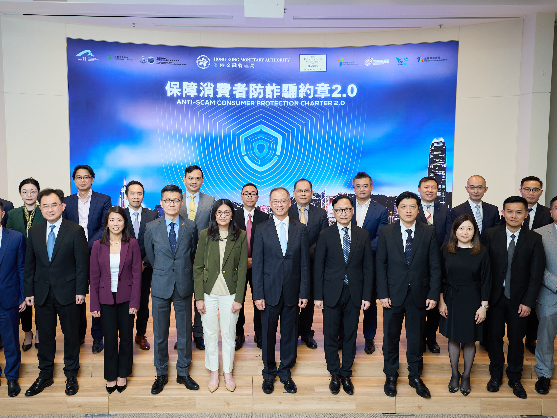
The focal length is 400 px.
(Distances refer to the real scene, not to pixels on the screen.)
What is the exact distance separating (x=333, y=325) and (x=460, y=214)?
68.0 inches

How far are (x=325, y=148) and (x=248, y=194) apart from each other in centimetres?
281

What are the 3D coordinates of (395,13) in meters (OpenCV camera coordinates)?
(1.56, -2.61, 5.50)

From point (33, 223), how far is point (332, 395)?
321cm

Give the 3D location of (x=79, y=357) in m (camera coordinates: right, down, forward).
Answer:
(-1.86, 1.38, 3.70)

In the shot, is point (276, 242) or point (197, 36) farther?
point (197, 36)

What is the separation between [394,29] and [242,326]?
4.85 m

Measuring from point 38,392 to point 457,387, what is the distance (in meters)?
3.67

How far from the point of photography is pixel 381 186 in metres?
6.40

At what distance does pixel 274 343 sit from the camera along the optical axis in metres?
3.56

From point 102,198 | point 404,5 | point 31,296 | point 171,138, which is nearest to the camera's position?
point 31,296

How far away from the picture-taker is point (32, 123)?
18.7 ft

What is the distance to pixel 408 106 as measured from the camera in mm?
6280

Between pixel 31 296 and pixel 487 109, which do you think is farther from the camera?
pixel 487 109

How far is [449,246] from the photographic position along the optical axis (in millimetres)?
3475

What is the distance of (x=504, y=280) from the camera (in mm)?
3561

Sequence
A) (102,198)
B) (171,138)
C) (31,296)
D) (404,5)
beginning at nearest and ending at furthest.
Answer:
(31,296), (102,198), (404,5), (171,138)

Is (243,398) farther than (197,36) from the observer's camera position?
No

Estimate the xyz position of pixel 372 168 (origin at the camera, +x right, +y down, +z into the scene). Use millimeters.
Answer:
(1465, -636, 6398)

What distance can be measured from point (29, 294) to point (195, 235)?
4.81ft

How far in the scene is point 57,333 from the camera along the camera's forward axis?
4.29 m

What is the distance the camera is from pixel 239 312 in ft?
13.1

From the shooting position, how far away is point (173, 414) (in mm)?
3458
